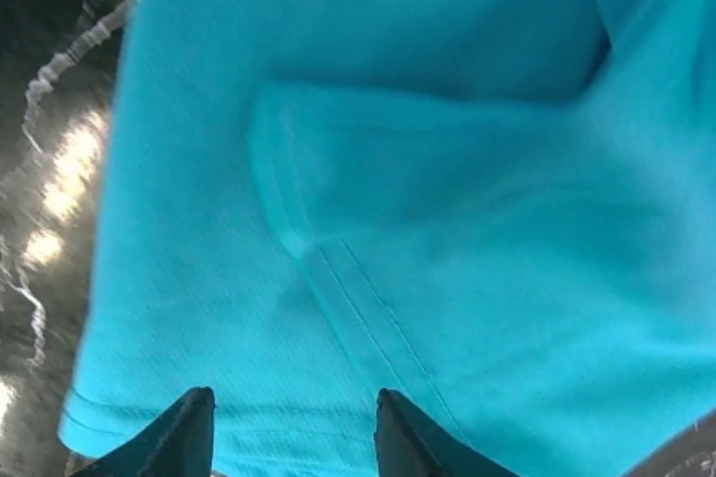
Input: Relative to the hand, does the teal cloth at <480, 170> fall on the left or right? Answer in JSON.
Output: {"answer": "right"}
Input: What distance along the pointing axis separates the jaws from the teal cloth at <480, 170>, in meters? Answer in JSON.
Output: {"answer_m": 0.046}
